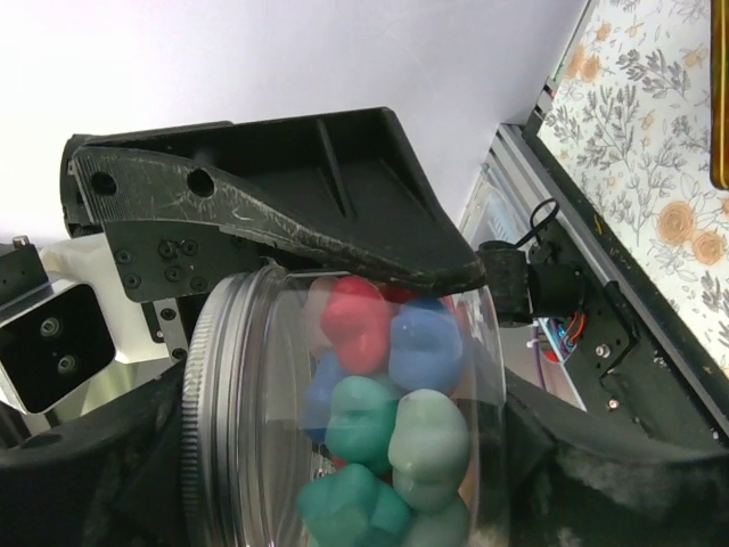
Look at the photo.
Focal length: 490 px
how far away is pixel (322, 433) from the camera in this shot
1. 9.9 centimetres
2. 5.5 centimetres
1

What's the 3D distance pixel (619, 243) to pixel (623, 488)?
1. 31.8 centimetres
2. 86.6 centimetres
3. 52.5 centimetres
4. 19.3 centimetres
3

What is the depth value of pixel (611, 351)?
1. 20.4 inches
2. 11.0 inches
1

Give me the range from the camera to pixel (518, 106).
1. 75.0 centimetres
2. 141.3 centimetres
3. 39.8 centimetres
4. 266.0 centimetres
1

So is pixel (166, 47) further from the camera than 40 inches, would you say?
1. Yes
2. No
2

